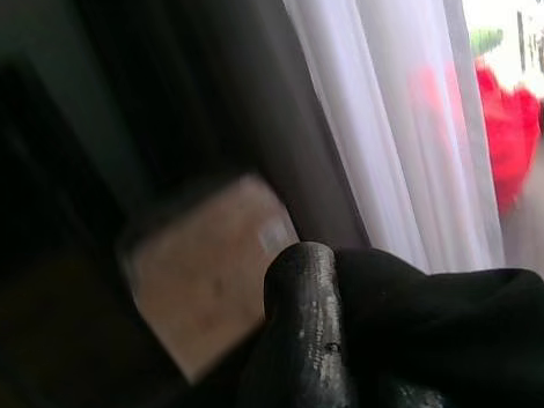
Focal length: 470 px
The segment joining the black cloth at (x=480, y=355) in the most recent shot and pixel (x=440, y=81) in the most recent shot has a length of 65.4 cm.
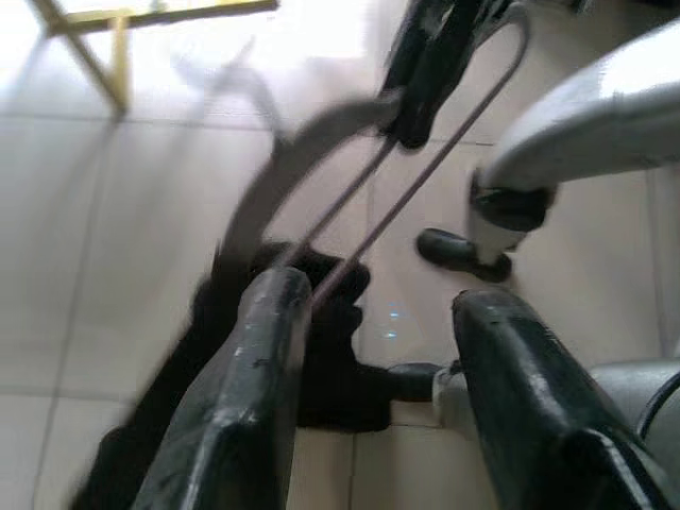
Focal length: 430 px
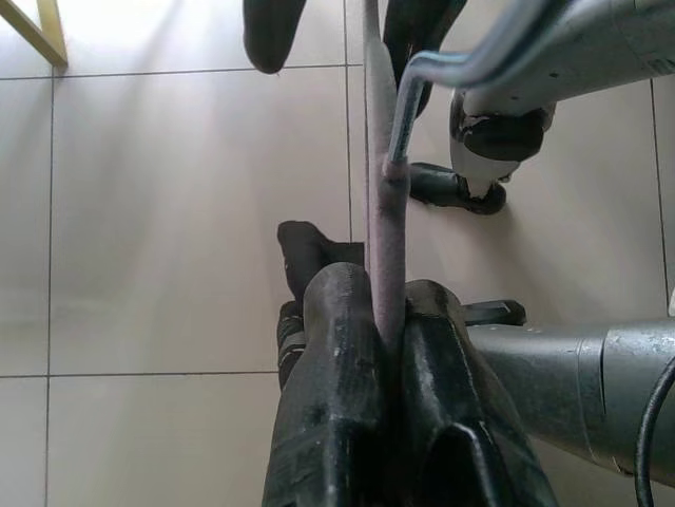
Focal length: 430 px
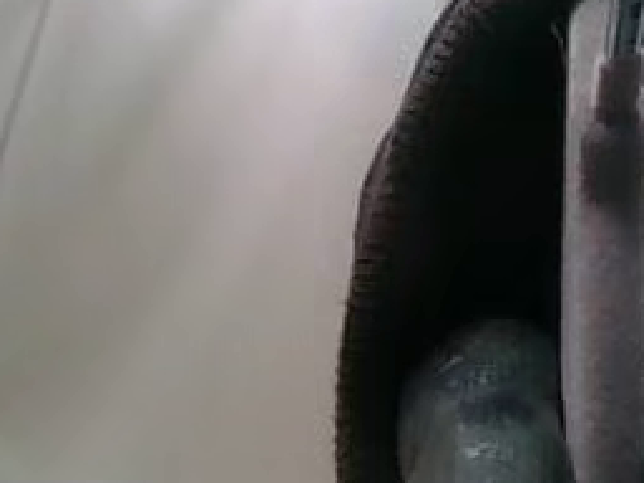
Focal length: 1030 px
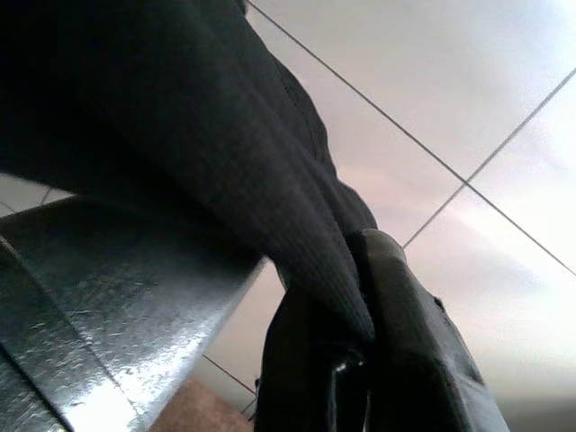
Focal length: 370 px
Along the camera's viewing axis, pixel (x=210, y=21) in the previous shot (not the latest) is 89.6 cm out.
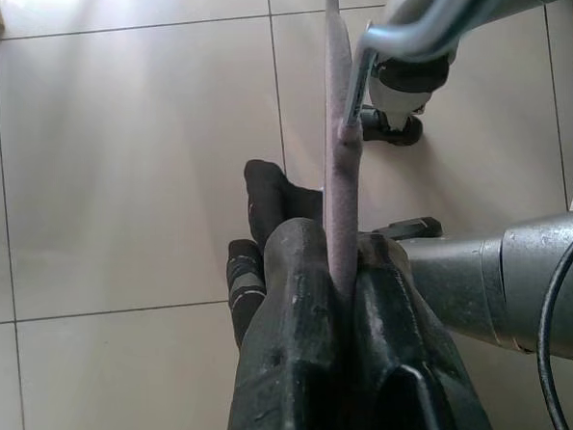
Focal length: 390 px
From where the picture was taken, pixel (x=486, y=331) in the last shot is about 26.7 cm away.
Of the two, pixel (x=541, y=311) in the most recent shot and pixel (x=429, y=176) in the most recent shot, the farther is pixel (x=429, y=176) in the most recent shot.
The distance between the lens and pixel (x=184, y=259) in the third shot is 74.4 cm.
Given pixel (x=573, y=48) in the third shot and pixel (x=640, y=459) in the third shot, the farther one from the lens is pixel (x=573, y=48) in the third shot.
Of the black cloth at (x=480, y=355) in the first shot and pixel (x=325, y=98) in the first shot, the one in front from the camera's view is the black cloth at (x=480, y=355) in the first shot.
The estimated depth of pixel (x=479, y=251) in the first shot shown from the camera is 83.2 cm.
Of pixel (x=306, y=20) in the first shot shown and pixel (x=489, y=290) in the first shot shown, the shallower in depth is pixel (x=489, y=290) in the first shot shown.
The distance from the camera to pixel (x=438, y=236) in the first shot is 86.1 cm.
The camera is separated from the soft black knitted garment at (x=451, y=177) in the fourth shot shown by 9.5 cm.
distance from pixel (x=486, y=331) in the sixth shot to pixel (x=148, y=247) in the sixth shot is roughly 61.8 cm
